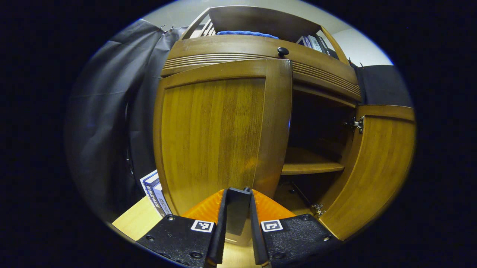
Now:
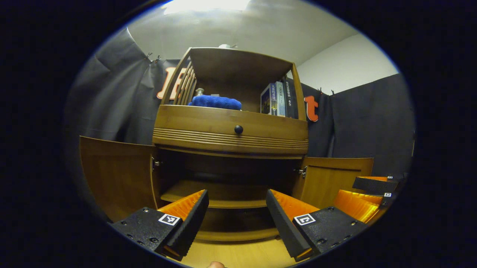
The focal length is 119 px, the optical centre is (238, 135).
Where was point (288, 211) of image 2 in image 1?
on the gripper
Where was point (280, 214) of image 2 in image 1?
on the gripper
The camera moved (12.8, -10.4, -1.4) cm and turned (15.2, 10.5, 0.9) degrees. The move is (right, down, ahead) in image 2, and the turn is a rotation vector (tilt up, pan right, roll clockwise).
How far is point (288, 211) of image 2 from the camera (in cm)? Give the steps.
Same point in image 1: it moves with the camera, so can't triangulate
Depth by eye ≈ 8.6 cm
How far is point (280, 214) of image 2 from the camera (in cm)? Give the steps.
Same point in image 1: it moves with the camera, so can't triangulate
Depth by eye ≈ 8.3 cm
